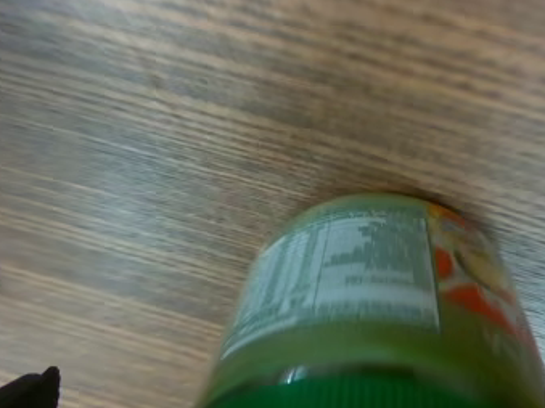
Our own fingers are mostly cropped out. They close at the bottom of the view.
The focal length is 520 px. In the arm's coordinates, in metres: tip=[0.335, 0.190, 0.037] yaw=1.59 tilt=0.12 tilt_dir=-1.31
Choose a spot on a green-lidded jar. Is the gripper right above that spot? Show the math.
Green-lidded jar: at (376, 399)
Where the gripper would land: (327, 263)
Offset right in the image: about 0.012 m
Offset up in the image: about 0.019 m (measured in the arm's xy plane; from this camera angle, the point appears below the landing spot)
Image right, in the arm's axes = (cos(yaw), sin(yaw)) = (cos(1.59), sin(1.59)) = (-0.019, 1.000)
Image up, in the arm's axes = (-sin(yaw), cos(yaw)) = (-1.000, -0.019)
Move = offset right * image right + offset up * image up = 0.012 * (-0.019, 1.000) + 0.019 * (-1.000, -0.019) = (-0.019, 0.012) m
Target = tip + move = (0.335, 0.190) + (-0.019, 0.012) = (0.316, 0.202) m
Distance to move = sqrt((-0.019)^2 + 0.012^2) = 0.022 m
Lined up (within 0.02 m)? 0.022 >= 0.02, so no
